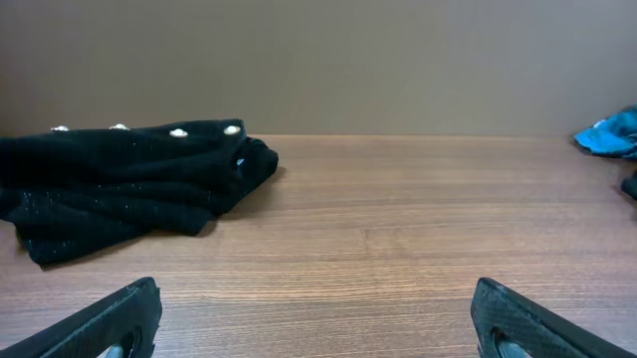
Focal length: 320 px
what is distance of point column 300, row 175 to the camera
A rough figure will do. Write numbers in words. four hundred eighty-five millimetres
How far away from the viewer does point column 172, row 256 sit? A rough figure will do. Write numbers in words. three hundred thirty-three millimetres
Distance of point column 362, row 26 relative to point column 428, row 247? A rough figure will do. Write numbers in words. three hundred seventy-one millimetres
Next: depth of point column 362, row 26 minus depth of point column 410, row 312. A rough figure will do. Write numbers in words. two hundred forty-one millimetres
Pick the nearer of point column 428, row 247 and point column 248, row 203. point column 428, row 247
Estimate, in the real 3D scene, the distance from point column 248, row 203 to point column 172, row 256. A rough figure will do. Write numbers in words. one hundred fifteen millimetres
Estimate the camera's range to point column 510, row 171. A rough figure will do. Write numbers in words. five hundred nineteen millimetres
